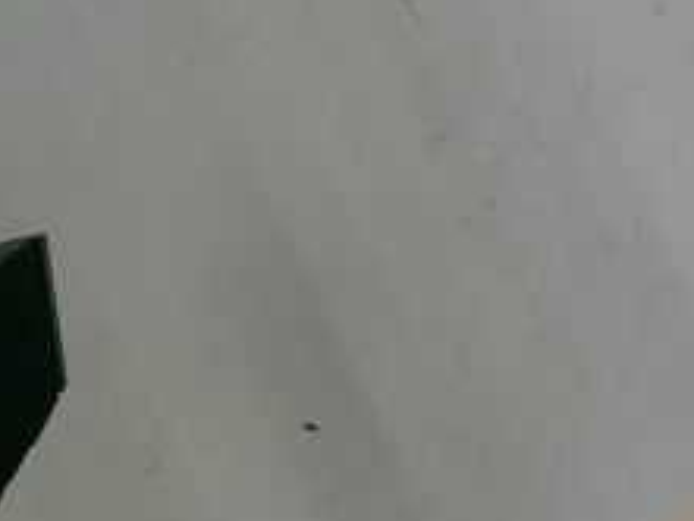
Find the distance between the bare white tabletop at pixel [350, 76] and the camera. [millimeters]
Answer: 209 millimeters.
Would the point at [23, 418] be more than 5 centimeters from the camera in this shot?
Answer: Yes.
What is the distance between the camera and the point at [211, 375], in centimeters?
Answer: 20.4 centimeters.
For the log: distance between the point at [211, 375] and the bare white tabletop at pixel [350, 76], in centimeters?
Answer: 10.0 centimeters.
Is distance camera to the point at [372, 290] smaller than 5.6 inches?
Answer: No.
